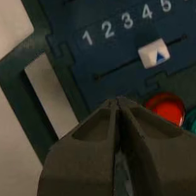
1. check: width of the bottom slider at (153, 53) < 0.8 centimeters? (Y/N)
N
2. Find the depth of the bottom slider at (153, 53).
18.4 centimeters
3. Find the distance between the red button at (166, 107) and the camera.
19.6 centimeters
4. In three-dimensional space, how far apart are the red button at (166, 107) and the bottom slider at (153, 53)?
4.2 centimeters
